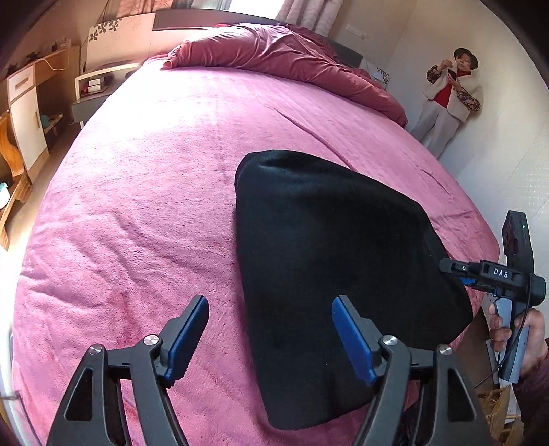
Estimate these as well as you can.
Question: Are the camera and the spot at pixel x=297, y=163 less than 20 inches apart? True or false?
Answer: True

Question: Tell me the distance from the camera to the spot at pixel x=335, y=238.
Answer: Roughly 7.4 inches

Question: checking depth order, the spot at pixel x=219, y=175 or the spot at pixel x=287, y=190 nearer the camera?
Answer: The spot at pixel x=287, y=190

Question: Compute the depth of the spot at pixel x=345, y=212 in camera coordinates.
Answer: Roughly 7.9 inches

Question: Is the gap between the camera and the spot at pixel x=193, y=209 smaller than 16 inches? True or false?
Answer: True

